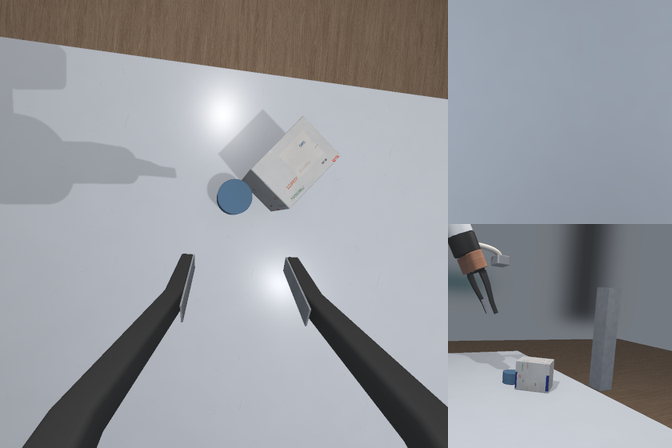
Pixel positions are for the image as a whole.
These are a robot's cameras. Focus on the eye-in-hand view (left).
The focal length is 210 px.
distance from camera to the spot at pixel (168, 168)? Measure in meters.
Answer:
0.302 meters.
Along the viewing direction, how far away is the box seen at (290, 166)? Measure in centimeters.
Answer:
23.8 centimeters.
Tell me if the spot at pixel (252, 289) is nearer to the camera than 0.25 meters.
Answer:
No.
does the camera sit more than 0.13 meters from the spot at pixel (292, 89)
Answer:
Yes.
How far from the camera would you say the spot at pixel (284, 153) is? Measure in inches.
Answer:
9.4 inches.
